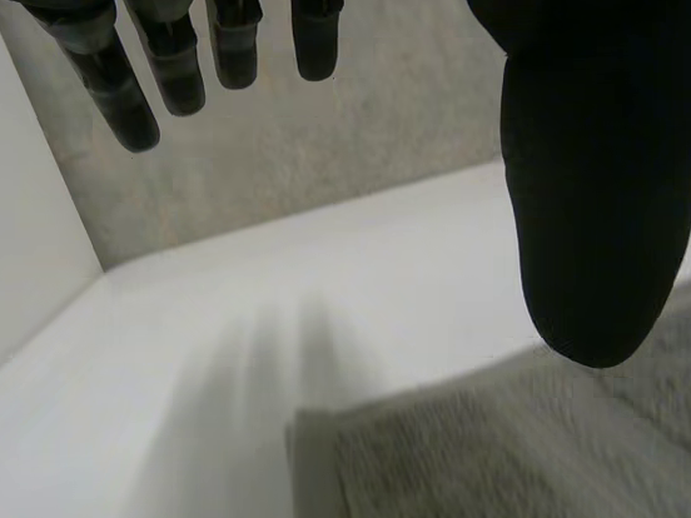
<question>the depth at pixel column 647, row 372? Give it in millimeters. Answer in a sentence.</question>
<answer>By my estimate, pixel column 647, row 372 is 182 mm from the camera.</answer>
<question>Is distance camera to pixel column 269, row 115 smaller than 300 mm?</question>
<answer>nope</answer>
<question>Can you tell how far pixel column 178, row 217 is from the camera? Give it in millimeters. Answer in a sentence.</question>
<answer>From where the picture was taken, pixel column 178, row 217 is about 585 mm away.</answer>
